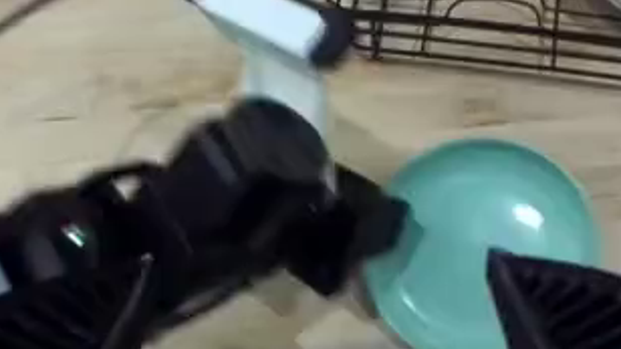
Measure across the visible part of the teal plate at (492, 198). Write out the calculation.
True size ≈ 17.1 cm
Opposite edges: (401, 335), (546, 160)
Apparent size = √((546 − 401)² + (335 − 160)²) = 227 px
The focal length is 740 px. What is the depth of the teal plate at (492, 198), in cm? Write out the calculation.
Distance from the camera = focal length × true size / apparent size = 740 × 17.1 / 227 = 55.7 cm
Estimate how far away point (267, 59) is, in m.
0.39
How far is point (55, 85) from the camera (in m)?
0.67
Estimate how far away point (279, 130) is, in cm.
34.5
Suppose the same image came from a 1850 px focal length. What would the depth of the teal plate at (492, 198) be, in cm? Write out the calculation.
Distance from the camera = focal length × true size / apparent size = 1850 × 17.1 / 227 = 139.4 cm
